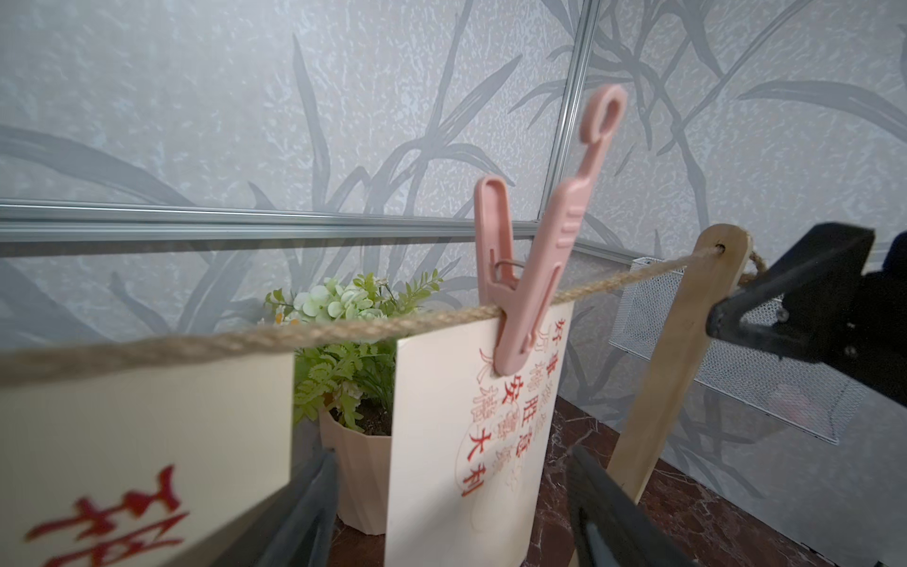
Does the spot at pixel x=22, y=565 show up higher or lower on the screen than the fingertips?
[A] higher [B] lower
B
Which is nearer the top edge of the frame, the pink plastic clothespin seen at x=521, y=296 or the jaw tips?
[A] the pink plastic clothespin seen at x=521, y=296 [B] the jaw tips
A
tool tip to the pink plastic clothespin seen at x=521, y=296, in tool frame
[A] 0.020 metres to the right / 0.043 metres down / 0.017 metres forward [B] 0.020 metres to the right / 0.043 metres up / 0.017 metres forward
B
